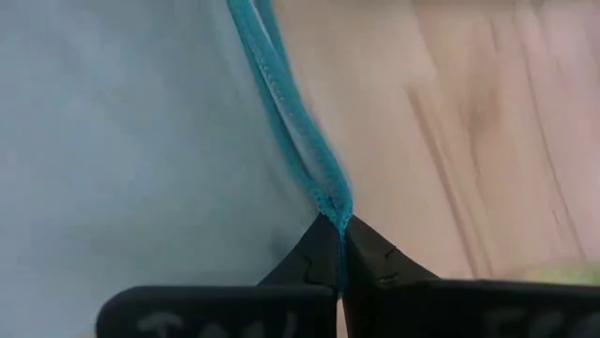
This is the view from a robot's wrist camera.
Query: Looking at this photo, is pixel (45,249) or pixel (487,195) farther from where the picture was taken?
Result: pixel (487,195)
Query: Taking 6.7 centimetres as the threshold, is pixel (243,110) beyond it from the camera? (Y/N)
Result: Y
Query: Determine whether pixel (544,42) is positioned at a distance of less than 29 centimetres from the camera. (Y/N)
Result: Y
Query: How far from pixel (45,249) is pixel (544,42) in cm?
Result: 27.0
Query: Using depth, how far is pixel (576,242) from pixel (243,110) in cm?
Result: 19.7
